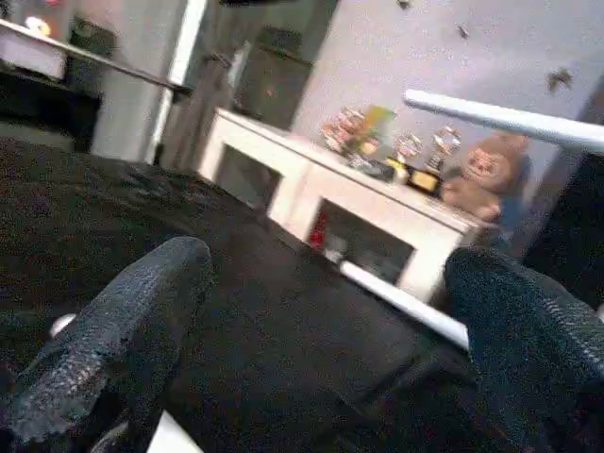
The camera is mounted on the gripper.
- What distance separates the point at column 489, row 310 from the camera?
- 3.0 inches.
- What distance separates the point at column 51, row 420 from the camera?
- 1.9 inches.
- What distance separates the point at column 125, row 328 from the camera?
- 2.4 inches.
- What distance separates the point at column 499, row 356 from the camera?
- 2.9 inches.
